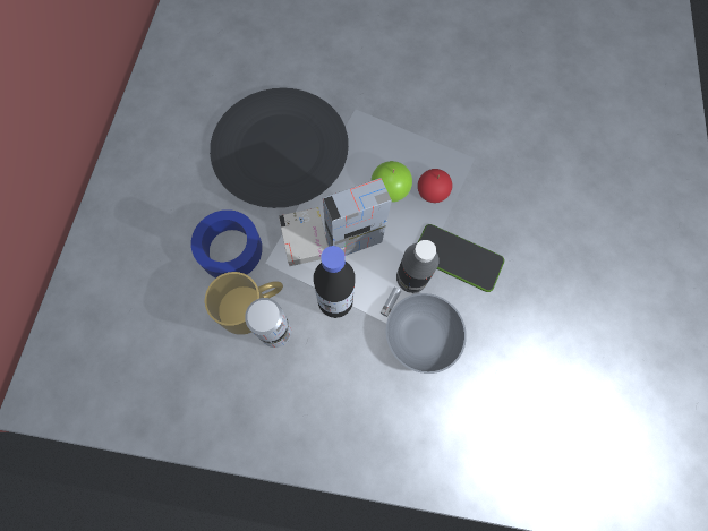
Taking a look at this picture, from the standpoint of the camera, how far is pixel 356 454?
2.428 feet

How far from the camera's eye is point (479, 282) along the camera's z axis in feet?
2.680

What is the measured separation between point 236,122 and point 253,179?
0.420ft

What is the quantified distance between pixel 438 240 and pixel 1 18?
742 mm

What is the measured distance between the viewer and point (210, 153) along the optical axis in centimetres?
87.3

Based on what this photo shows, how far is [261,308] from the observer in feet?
2.189

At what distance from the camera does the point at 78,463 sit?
5.186ft

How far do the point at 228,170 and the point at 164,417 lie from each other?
436 millimetres

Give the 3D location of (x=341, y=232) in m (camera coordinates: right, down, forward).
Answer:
(-0.019, -0.051, 0.720)

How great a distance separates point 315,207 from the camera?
2.823ft

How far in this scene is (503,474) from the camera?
738 millimetres

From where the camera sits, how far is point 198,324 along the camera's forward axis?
792 millimetres

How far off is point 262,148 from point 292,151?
5.9cm

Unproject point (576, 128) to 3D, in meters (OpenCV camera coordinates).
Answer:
(0.429, -0.266, 0.924)

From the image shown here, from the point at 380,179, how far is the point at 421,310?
242 mm

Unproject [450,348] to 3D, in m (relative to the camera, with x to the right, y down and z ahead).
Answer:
(0.154, 0.131, 0.778)

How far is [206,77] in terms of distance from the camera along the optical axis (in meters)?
0.944

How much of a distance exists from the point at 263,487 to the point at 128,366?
982mm
